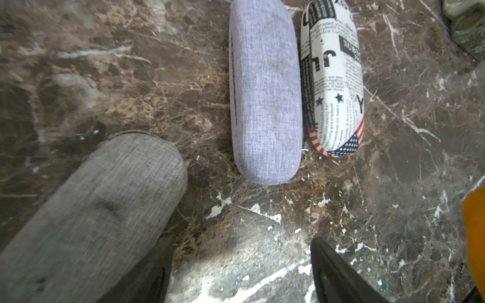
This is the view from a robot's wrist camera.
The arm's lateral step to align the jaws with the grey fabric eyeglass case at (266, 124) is 0.019 metres to the right.
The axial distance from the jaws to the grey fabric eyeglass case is 0.056 metres.
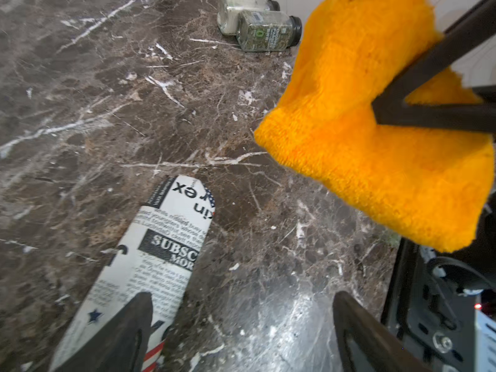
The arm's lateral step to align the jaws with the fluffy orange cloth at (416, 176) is 0.092 metres to the right.
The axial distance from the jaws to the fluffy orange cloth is 0.038 metres.
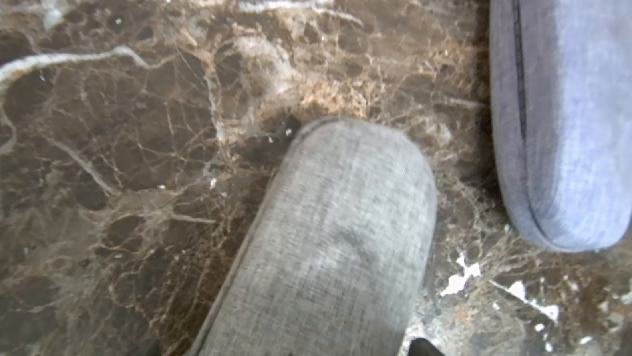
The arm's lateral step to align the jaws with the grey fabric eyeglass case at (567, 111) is 0.110 metres to the right.
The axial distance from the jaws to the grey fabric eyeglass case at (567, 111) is 0.045 metres.
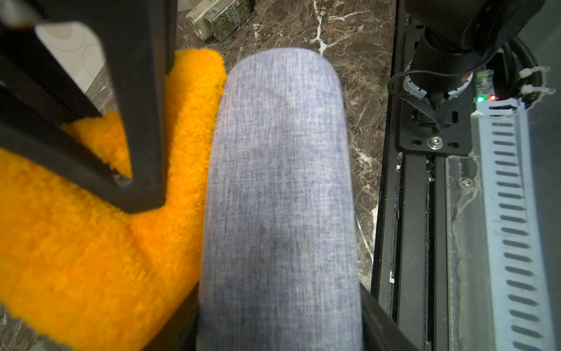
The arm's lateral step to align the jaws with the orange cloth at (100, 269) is 0.061 metres to the left.
